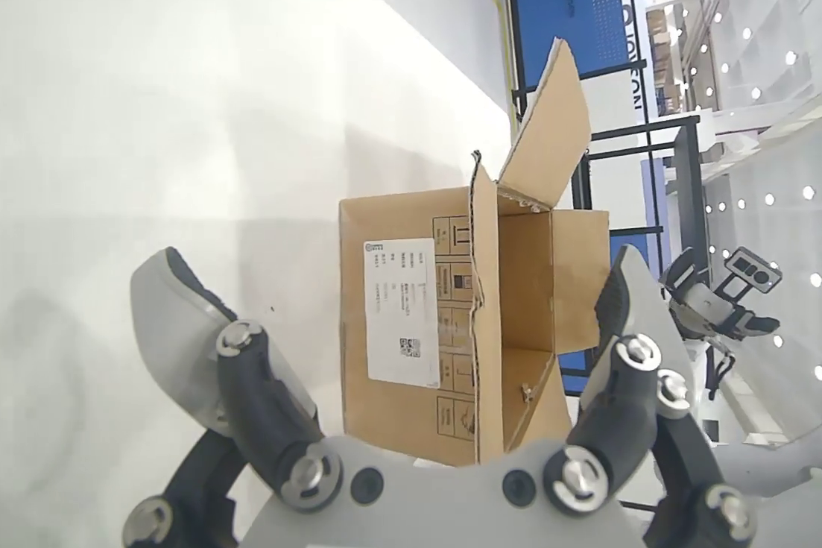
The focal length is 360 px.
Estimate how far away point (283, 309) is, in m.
0.283
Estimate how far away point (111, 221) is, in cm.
18.4
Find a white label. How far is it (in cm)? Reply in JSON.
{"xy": [398, 268], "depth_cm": 29.3}
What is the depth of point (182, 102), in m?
0.221
